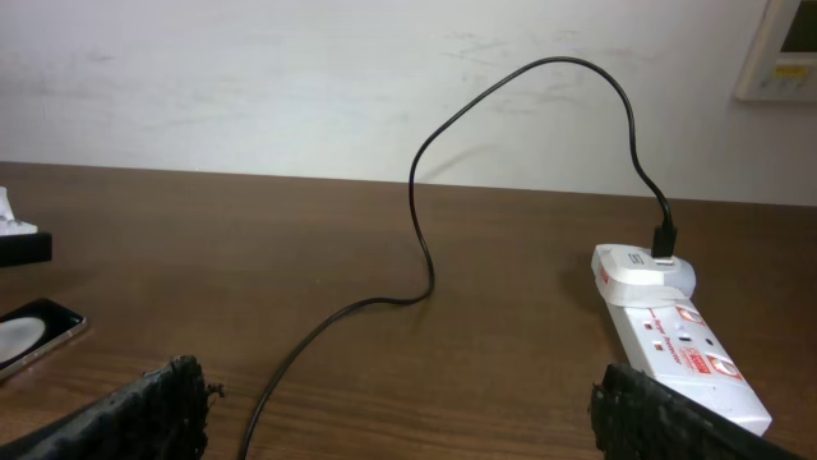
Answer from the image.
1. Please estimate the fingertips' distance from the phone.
About 406 millimeters
